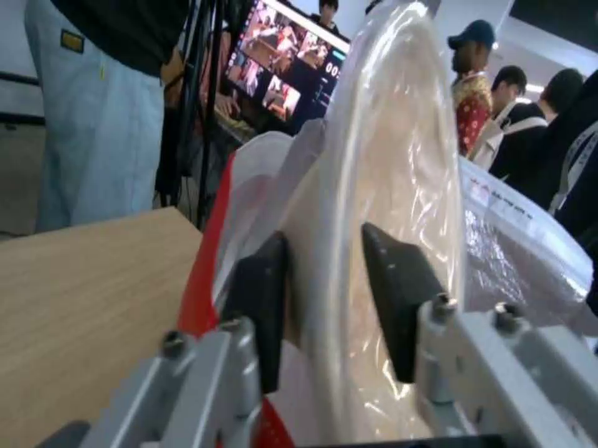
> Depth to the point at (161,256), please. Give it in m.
0.503 metres
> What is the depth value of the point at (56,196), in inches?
29.8 inches
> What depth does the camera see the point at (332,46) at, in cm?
115.0 centimetres
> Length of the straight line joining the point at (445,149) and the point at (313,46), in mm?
1123 millimetres
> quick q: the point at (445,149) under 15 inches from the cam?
Yes
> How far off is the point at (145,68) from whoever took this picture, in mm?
734 millimetres
